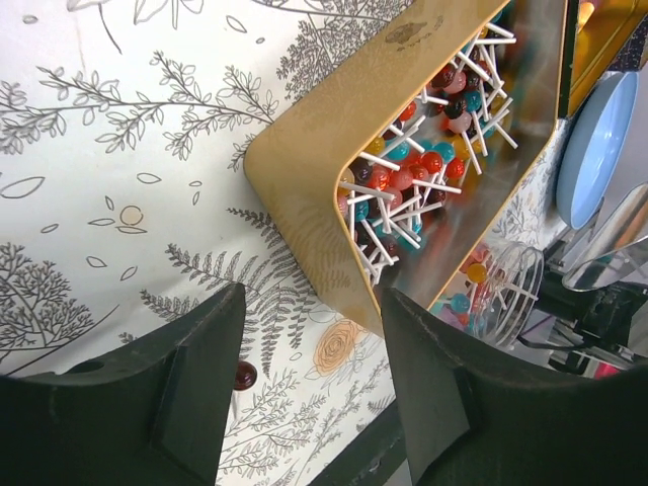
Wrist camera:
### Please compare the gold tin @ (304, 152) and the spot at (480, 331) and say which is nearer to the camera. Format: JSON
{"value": "gold tin @ (304, 152)"}

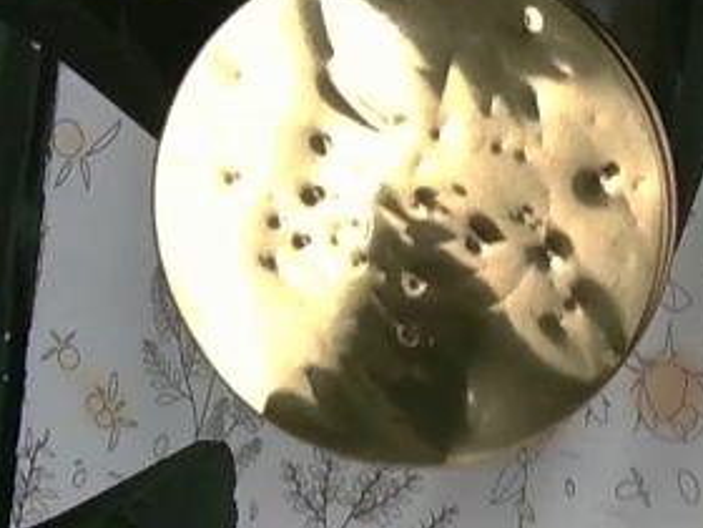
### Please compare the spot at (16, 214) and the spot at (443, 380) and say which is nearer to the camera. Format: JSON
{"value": "spot at (443, 380)"}

